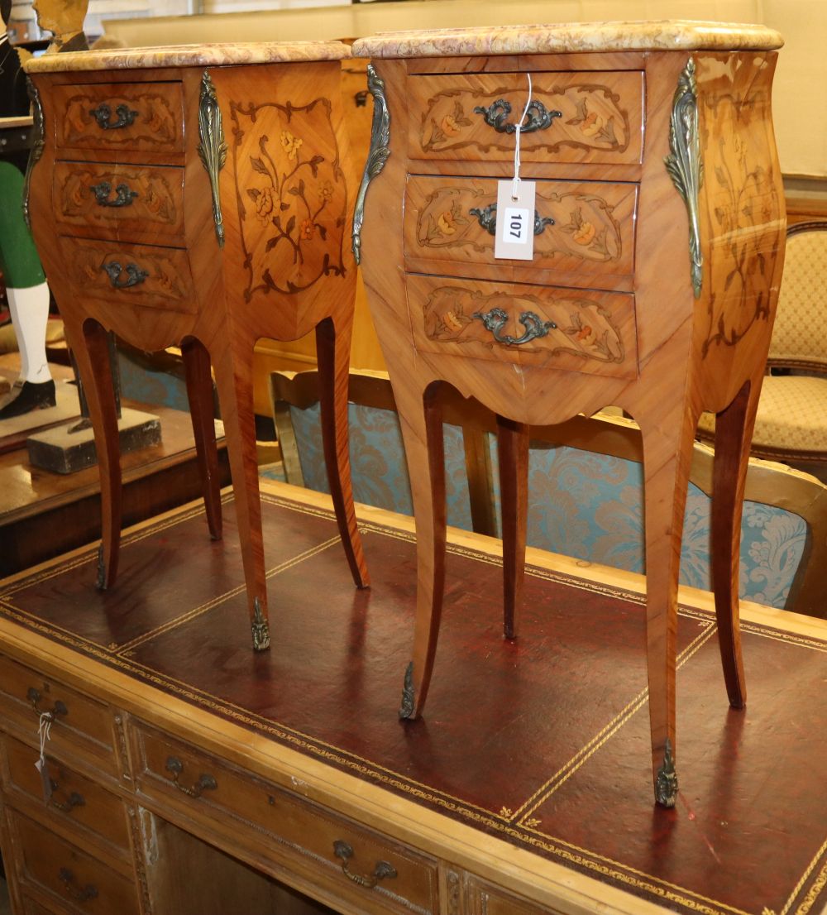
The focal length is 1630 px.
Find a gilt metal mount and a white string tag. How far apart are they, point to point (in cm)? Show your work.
Gilt metal mount: at (687, 164), depth ~ 149.5 cm
White string tag: at (516, 205), depth ~ 158.8 cm
Gap in the image plane ~ 15.2 cm
Depth gap = 158.8 - 149.5 = 9.3 cm
Total distance = sqrt(gap in the image plane**2 + depth gap**2) = sqrt(15.2**2 + 9.3**2) = 17.8 cm
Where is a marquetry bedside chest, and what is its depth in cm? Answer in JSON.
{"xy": [588, 279], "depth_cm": 157.7}
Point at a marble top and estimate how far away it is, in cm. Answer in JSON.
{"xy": [571, 37], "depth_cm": 149.8}
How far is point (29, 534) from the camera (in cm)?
236.5
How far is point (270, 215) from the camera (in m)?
1.887
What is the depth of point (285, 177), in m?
1.902
